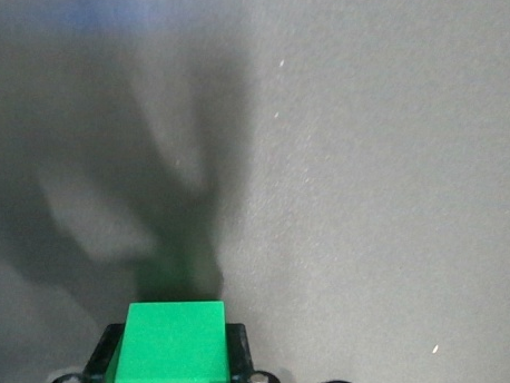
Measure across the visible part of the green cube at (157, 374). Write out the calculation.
Real span ~ 3.4 cm
Edges: (116, 375), (228, 373)
Span in the image = sqrt((228 - 116)**2 + (375 - 373)**2) = 112 px
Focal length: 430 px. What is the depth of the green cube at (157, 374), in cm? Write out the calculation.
Distance = focal length * real span / span in the image = 430 * 3.4 / 112 = 13.1 cm
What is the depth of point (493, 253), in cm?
17.1
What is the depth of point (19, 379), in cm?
17.9
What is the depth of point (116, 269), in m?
0.156
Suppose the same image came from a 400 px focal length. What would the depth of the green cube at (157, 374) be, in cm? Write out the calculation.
Distance = focal length * real span / span in the image = 400 * 3.4 / 112 = 12.1 cm
